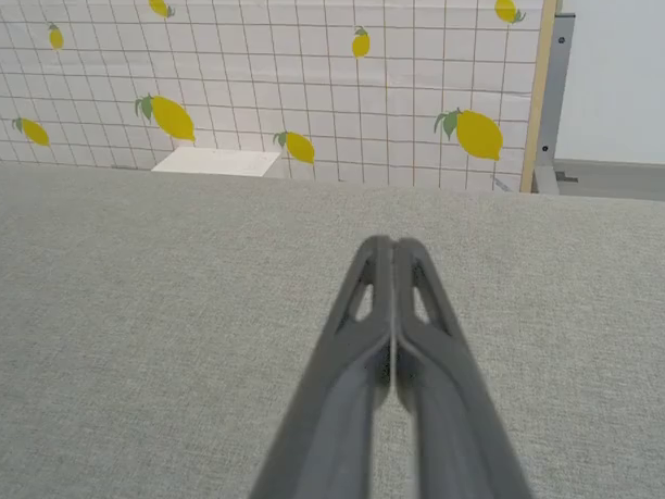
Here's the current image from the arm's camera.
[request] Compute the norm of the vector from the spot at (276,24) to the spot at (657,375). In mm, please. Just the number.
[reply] 818
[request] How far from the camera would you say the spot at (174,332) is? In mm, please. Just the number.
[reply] 330
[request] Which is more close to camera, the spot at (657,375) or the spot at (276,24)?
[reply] spot at (657,375)
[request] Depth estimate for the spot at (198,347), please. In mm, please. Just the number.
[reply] 319
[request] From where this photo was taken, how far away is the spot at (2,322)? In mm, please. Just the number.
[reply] 349
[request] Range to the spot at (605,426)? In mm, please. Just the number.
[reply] 254
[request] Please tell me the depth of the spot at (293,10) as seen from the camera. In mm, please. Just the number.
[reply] 880
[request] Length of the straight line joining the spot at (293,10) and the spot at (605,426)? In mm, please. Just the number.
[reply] 817
